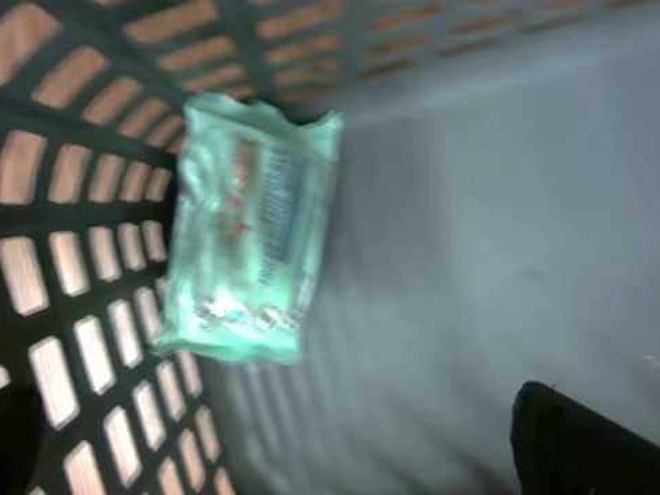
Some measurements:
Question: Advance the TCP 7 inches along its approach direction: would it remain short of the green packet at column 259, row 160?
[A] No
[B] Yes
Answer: A

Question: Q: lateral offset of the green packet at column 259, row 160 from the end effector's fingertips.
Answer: left by 0.2 inches

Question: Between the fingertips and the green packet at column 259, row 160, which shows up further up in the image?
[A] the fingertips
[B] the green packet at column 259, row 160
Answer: B

